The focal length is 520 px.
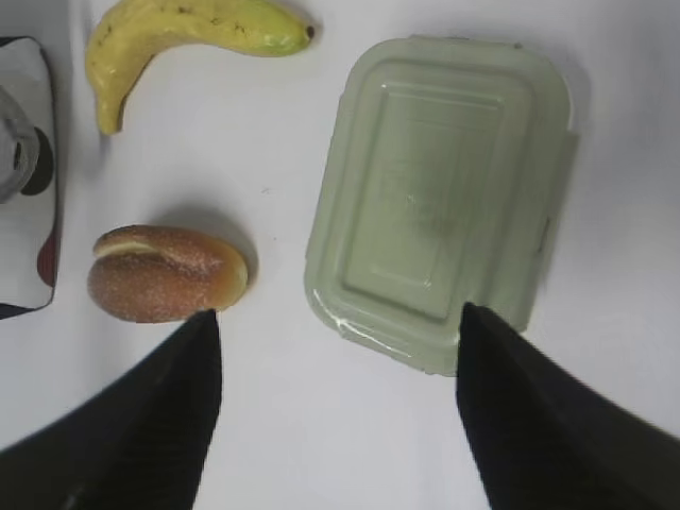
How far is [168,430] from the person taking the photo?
0.087 metres

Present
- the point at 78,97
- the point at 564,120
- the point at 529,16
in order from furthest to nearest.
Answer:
the point at 78,97 → the point at 529,16 → the point at 564,120

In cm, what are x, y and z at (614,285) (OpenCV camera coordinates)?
(12.6, 2.3, 24.3)

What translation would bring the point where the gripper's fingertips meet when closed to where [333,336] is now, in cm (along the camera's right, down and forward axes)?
(-0.5, 3.5, 19.4)

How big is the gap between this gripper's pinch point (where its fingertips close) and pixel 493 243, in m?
0.112

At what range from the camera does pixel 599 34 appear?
245 mm

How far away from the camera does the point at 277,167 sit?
0.332 m

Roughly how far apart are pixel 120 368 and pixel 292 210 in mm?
199

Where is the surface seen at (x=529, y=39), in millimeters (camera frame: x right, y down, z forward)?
(92, -97, 259)

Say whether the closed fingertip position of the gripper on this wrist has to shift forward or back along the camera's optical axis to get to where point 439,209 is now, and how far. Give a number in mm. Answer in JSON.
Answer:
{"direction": "forward", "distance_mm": 101}

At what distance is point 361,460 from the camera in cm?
30.7

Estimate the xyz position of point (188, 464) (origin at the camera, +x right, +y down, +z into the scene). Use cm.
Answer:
(-2.9, 4.3, 9.8)

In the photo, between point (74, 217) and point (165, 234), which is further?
point (74, 217)

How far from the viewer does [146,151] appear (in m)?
0.389

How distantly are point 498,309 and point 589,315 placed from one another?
0.064 metres

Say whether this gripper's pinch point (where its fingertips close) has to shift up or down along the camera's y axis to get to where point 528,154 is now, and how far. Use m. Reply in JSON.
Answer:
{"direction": "up", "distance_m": 0.057}

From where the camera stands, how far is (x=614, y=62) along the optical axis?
242 millimetres

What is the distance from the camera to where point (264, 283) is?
339mm

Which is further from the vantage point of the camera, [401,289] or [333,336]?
[333,336]

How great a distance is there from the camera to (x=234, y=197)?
350 millimetres

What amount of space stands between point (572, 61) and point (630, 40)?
0.025 m

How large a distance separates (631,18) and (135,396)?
259mm

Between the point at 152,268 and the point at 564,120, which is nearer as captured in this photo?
the point at 564,120

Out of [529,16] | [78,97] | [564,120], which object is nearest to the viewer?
[564,120]

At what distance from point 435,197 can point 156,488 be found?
16.6cm

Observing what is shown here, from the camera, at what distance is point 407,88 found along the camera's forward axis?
0.228m

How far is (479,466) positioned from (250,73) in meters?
0.294
